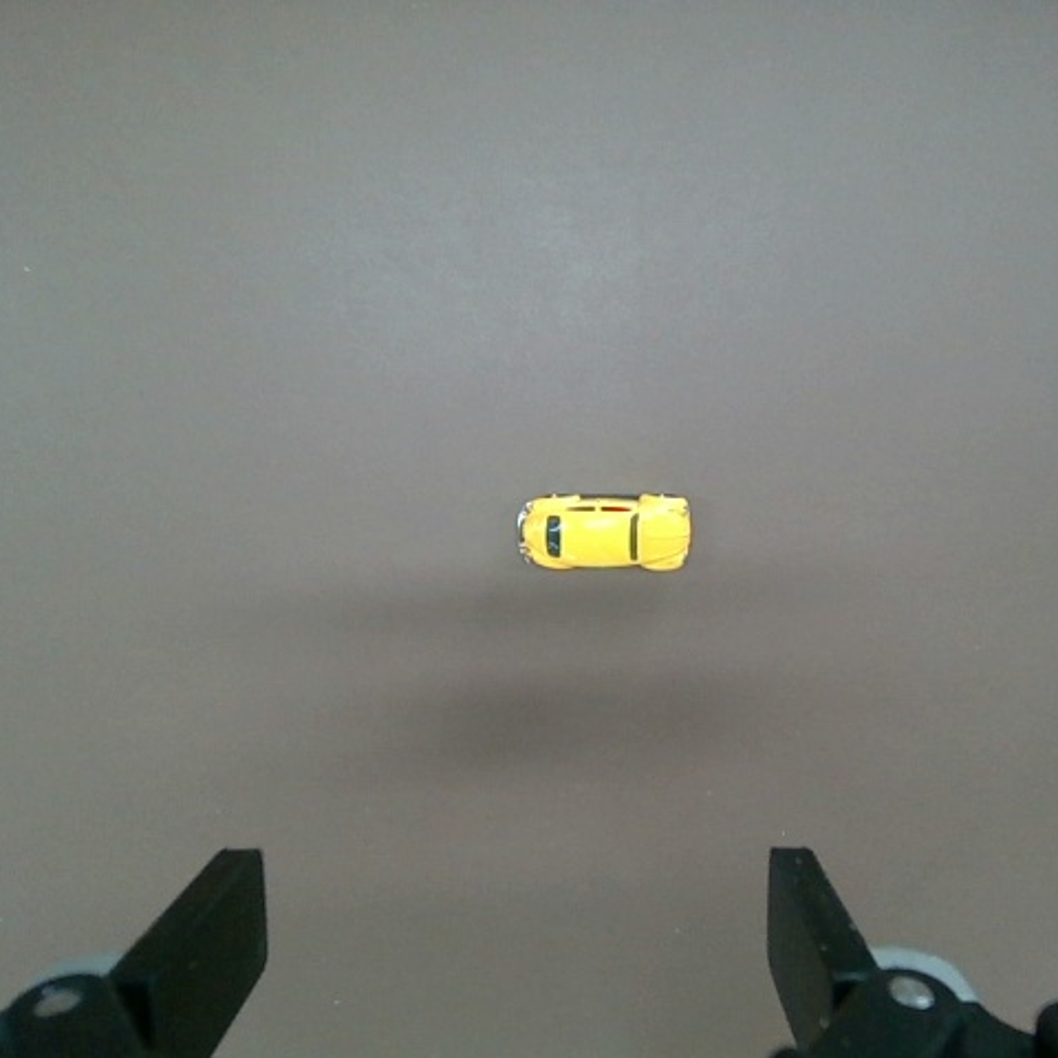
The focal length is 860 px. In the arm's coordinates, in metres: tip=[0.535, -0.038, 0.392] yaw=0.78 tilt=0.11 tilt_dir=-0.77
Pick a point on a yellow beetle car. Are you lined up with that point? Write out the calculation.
Yellow beetle car: at (589, 530)
Going straight down, the gripper lands at: (554, 522)
Error right in the picture ≈ 0.021 m
Error up in the picture ≈ -0.004 m
Picture right, in the arm's axes = (cos(yaw), sin(yaw)) = (cos(0.78), sin(0.78)) = (0.711, 0.703)
Picture up, in the arm's axes = (-sin(yaw), cos(yaw)) = (-0.703, 0.711)
Move = error right × picture right + error up × picture up = 0.021 × (0.711, 0.703) + (-0.004) × (-0.703, 0.711) = (0.018, 0.012) m
Target = tip + move = (0.535, -0.038) + (0.018, 0.012) = (0.553, -0.026) m
Length of the move = √(0.018² + 0.012²) = 0.022 m
Lined up (within 0.02 m)? 0.022 ≥ 0.02, so no
